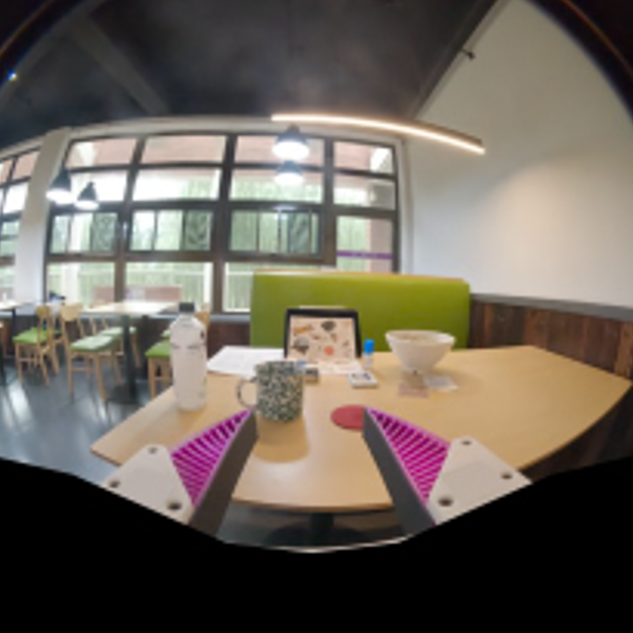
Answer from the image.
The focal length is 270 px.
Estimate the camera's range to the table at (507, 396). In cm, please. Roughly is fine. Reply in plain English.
Close to 52cm.

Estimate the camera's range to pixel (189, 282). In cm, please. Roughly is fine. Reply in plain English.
Close to 301cm.

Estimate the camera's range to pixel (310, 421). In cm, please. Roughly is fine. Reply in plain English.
Close to 48cm.

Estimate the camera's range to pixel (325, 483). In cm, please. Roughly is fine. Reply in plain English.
Close to 30cm.

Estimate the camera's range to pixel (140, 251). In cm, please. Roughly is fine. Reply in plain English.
Close to 279cm.

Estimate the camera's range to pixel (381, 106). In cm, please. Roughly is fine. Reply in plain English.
Close to 243cm.

